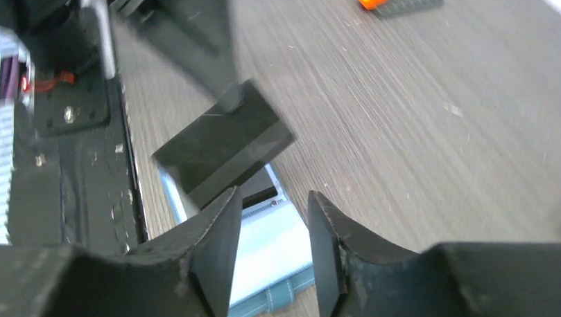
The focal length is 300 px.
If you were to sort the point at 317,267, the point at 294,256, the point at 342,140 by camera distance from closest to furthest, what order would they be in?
the point at 317,267, the point at 294,256, the point at 342,140

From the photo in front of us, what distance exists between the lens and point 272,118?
204 millimetres

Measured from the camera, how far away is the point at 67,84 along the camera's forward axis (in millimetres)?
327

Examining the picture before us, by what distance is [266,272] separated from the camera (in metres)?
0.241

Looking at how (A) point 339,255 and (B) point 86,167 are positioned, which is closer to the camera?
(A) point 339,255

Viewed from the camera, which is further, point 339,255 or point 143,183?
point 143,183

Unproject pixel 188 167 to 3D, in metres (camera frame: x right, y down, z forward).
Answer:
(-0.060, 0.006, 0.195)

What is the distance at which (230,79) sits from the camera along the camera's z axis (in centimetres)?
19.5

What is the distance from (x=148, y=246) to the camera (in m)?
0.078

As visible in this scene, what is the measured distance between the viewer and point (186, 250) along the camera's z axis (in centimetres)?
7.3

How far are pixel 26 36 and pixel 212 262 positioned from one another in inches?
12.76

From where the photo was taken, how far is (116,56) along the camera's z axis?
14.50 inches

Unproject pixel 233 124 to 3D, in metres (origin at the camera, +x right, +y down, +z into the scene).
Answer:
(-0.032, -0.023, 0.201)

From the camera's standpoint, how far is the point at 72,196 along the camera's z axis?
0.896 feet

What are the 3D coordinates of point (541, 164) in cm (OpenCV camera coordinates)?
(30.0, 0.7, 34.3)

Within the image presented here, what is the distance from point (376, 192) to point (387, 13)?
30.4 cm

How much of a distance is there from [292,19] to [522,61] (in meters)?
0.337

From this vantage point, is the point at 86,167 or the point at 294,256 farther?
the point at 86,167

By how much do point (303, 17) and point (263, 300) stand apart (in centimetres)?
38.0

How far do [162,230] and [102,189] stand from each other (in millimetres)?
73

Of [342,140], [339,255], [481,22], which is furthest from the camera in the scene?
[481,22]

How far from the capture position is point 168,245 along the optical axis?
7.8 centimetres

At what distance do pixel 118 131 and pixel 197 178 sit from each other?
0.559 feet
